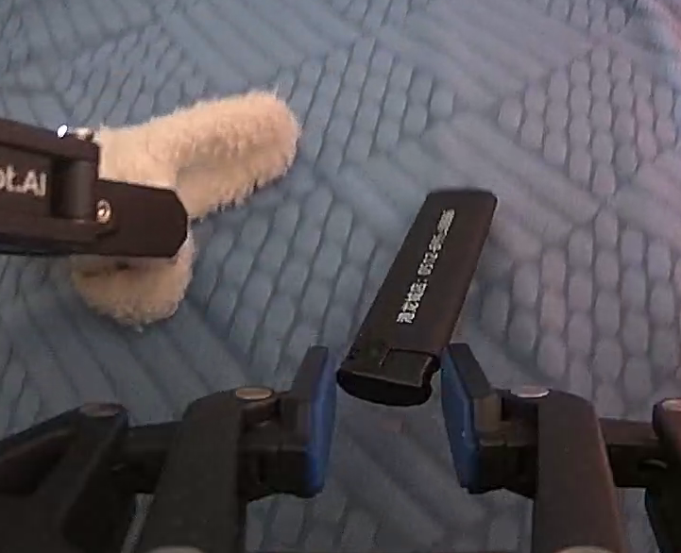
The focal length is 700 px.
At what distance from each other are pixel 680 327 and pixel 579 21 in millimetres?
137

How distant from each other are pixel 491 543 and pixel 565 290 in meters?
0.08

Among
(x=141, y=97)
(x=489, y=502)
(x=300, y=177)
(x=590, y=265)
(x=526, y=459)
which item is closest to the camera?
(x=526, y=459)

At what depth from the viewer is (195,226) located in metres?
0.23

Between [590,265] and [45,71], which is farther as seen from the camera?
[45,71]

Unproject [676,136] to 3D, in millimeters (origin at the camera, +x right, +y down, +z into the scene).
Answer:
(121, -48, 228)

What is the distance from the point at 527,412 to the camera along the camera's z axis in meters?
0.10

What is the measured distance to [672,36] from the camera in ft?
0.79

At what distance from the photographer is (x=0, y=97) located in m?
0.28

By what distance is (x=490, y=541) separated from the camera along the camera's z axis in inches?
6.98

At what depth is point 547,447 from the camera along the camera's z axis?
0.266ft

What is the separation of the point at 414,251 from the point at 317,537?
0.275ft

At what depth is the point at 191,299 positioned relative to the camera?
0.22 metres

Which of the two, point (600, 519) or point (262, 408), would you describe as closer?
point (600, 519)

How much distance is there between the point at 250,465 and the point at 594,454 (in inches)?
1.72

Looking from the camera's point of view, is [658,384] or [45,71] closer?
[658,384]

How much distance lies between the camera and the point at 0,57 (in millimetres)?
292

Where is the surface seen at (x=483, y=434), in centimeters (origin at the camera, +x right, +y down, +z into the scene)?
(2.0, 2.2, 9.5)

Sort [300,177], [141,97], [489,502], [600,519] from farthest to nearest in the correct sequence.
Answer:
[141,97], [300,177], [489,502], [600,519]

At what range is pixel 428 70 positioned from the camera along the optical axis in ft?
0.84

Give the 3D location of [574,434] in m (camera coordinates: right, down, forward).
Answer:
(0.029, 0.021, 0.084)

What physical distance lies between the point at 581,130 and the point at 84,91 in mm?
201

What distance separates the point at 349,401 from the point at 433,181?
80 mm
